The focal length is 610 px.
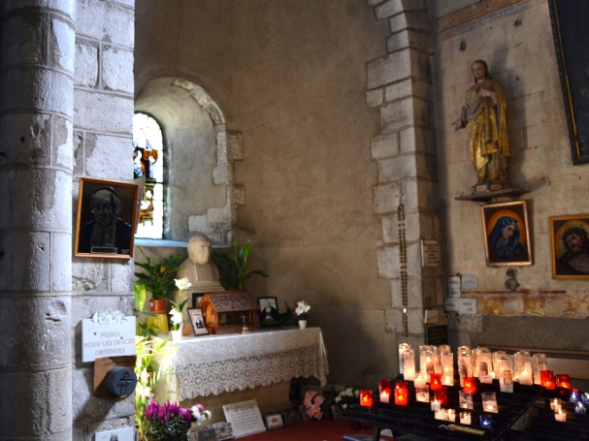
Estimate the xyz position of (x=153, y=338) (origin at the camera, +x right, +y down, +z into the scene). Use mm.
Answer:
(-1099, 925, 4728)

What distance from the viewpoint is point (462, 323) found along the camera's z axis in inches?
215

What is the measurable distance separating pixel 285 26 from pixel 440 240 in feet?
9.18

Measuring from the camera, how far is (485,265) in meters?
5.32

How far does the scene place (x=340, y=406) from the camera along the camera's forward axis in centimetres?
562

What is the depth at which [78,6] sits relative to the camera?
3.32 metres

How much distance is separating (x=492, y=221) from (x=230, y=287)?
258 centimetres

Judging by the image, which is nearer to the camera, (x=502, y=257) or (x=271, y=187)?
(x=502, y=257)

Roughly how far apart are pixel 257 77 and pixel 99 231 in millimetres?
3811

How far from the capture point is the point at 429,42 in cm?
578

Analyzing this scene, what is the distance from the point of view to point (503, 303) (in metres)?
5.20

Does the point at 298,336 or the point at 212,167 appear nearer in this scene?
the point at 298,336

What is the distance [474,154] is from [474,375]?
6.43ft

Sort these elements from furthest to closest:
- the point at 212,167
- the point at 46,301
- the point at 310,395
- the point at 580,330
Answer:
1. the point at 212,167
2. the point at 310,395
3. the point at 580,330
4. the point at 46,301

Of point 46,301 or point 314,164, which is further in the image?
point 314,164

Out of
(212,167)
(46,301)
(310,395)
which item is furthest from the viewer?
(212,167)

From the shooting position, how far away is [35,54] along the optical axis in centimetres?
298

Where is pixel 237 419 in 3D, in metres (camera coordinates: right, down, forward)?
(-0.48, 1.66, 5.08)

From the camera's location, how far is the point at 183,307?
18.3ft

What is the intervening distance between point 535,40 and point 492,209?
1.43 metres

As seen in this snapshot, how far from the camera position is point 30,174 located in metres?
2.93

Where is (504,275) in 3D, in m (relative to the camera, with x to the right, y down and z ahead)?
(1.76, 0.47, 5.20)

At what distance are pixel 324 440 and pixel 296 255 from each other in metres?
2.02
